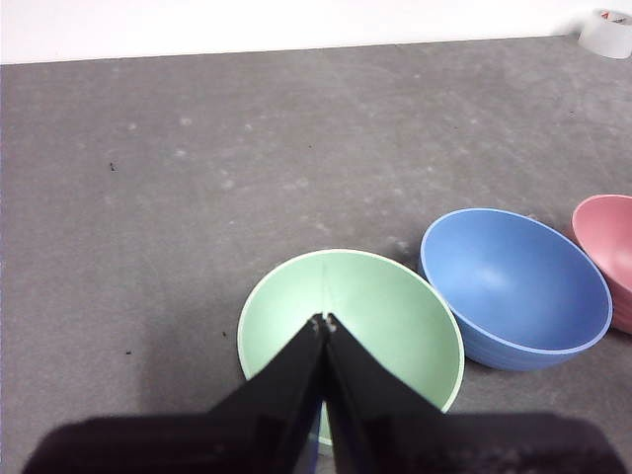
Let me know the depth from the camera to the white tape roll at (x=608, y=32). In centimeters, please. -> 90.0
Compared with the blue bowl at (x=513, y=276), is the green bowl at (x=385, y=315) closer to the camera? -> yes
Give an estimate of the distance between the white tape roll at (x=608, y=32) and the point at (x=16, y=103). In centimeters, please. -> 104.9
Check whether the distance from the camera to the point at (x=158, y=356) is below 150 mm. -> no
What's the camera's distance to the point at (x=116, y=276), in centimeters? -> 40.4
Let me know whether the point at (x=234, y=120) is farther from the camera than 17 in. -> yes
